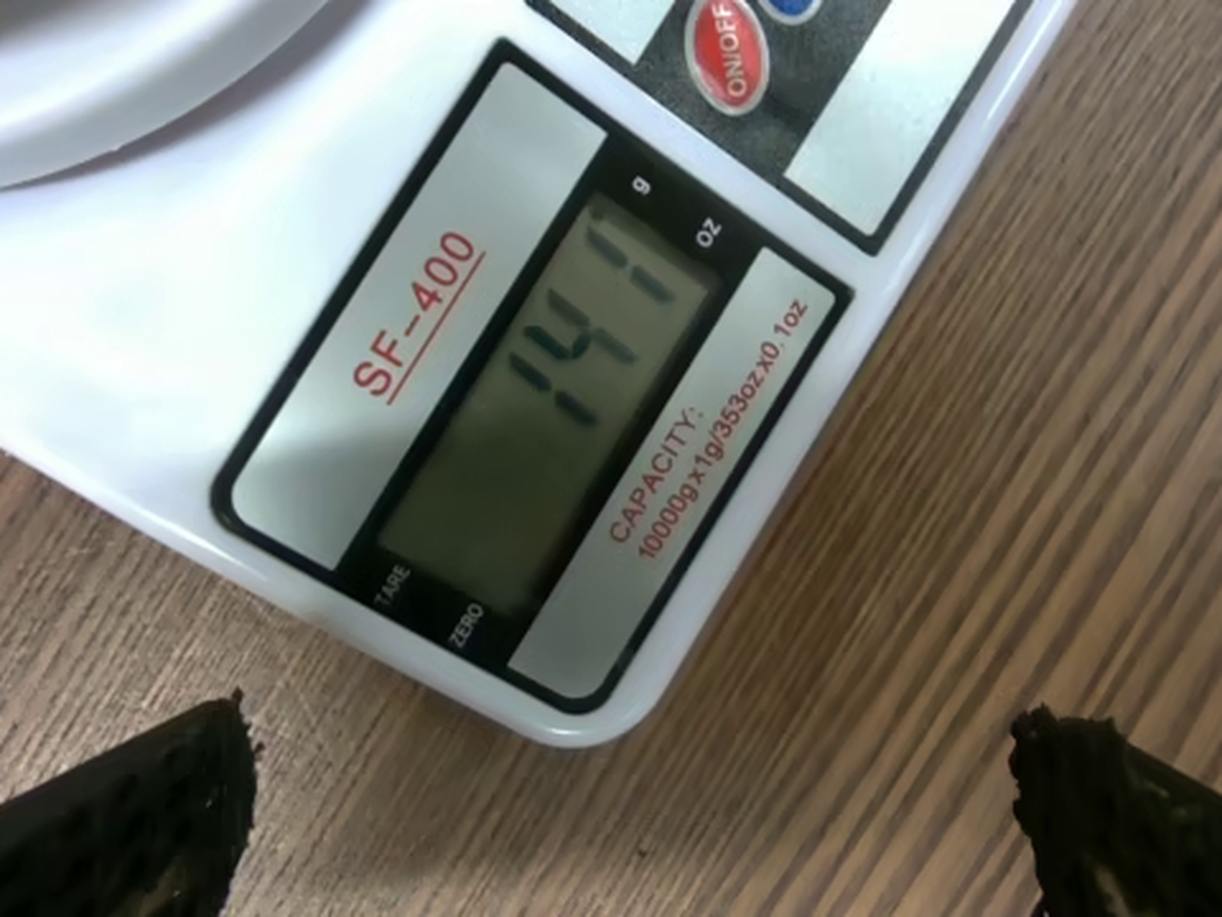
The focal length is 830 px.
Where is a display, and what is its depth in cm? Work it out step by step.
Location: (571, 373)
Edges: (443, 581), (655, 233)
Size in the image = sqrt((655 - 443)**2 + (581 - 233)**2) = 407 px
Real size ~ 5.1 cm
Depth = focal length * real size / size in the image = 830 * 5.1 / 407 = 10.4 cm
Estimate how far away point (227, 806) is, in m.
0.090
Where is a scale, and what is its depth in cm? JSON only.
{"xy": [431, 329], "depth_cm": 10.1}
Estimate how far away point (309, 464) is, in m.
0.099
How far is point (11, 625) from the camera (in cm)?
11.7
